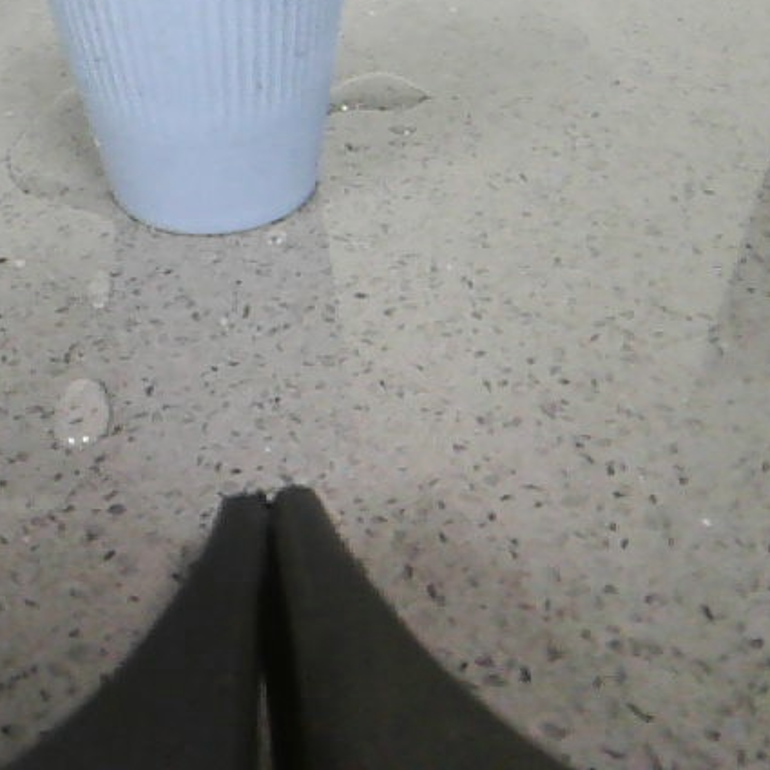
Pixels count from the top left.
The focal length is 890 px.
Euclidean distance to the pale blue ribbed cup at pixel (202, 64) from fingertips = 11.2 cm
